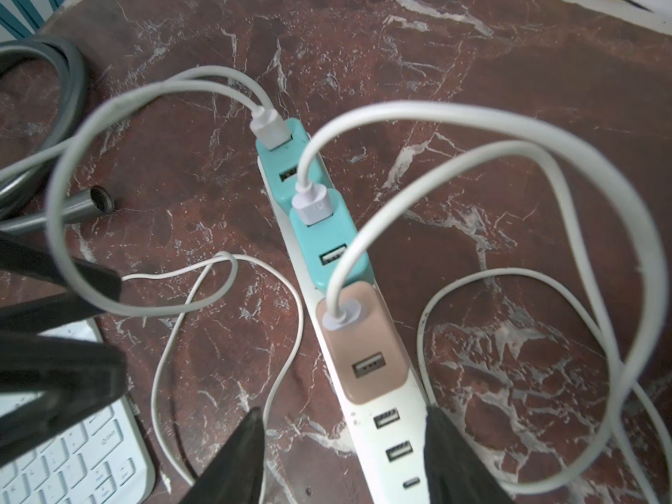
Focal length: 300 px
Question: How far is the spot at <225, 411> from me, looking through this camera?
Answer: 19.1 cm

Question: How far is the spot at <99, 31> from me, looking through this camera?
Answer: 33.5 cm

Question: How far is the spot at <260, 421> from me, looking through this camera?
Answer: 8.9 cm

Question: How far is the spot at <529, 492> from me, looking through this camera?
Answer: 14.5 cm

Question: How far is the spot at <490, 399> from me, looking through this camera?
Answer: 15.9 cm

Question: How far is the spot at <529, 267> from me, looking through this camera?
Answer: 17.1 cm

